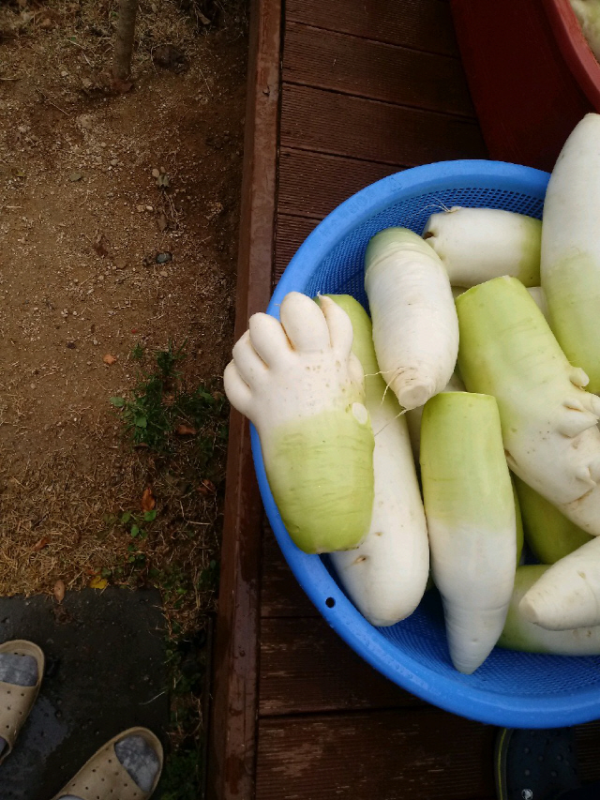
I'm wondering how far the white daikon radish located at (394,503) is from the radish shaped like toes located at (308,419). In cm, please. 11.7
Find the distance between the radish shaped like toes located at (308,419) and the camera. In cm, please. 56.7
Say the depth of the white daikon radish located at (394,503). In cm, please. 63.2
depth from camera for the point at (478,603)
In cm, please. 62.8
